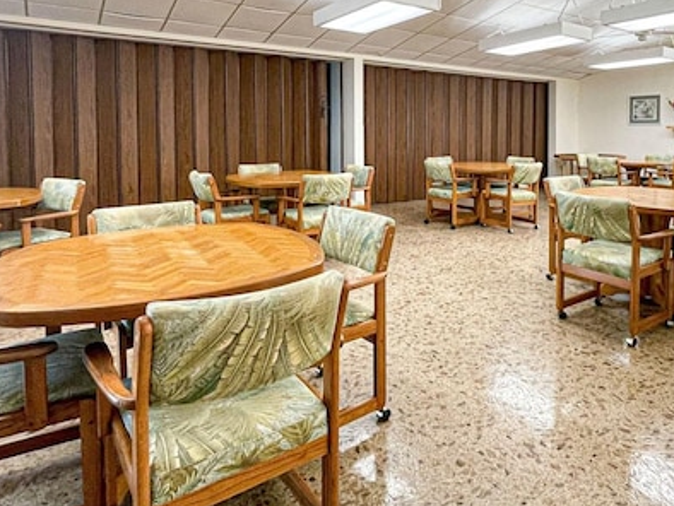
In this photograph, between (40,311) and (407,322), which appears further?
(407,322)

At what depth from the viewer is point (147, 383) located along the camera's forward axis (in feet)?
4.24

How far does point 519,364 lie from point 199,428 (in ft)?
6.54

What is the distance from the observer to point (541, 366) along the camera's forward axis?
3001 millimetres

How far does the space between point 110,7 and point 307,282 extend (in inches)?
231

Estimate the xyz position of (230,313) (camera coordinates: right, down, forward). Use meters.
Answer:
(-0.22, 0.13, 1.30)

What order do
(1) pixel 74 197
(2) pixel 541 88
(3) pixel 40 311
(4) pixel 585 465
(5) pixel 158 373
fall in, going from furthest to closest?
(2) pixel 541 88 > (1) pixel 74 197 > (4) pixel 585 465 > (3) pixel 40 311 > (5) pixel 158 373

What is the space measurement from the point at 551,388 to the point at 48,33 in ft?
21.4

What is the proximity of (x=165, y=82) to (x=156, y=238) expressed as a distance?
5.52 meters

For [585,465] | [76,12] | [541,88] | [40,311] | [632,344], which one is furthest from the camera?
[541,88]

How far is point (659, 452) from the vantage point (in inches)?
84.1

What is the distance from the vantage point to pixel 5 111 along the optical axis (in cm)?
683

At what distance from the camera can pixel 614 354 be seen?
3.11 meters

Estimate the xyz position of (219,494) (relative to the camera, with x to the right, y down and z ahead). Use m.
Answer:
(-0.28, 0.58, 1.49)

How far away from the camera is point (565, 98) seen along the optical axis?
11.3 meters

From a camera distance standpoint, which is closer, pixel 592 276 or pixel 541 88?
pixel 592 276

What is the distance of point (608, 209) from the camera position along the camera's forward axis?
3.23 m

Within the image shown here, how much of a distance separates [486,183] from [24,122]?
5.23 metres

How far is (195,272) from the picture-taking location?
1.92m

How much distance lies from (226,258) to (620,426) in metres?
1.72

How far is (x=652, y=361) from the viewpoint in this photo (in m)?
3.00

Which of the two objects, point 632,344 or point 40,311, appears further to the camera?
point 632,344

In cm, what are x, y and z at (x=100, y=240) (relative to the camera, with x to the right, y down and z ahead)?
(-95, -5, 261)
